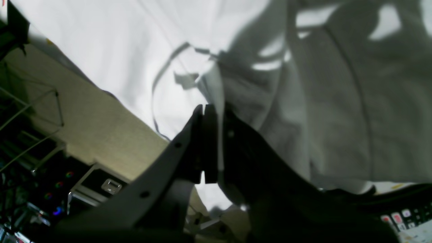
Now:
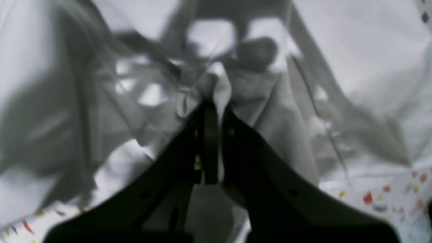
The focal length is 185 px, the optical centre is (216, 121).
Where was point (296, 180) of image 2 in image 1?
on the gripper
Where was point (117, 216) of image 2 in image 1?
on the gripper
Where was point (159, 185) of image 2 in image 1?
on the gripper
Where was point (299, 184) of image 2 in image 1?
on the gripper
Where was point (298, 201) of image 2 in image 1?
on the gripper
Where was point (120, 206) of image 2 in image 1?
on the gripper
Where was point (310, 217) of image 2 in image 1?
on the gripper
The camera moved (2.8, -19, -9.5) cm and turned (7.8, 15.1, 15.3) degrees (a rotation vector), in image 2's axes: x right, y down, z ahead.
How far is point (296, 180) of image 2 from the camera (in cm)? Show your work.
Match in image 1: it moves with the camera, so can't triangulate
Depth by eye ≈ 6.2 cm
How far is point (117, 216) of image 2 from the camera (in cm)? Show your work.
Match in image 1: it moves with the camera, so can't triangulate
Depth by eye ≈ 4.8 cm
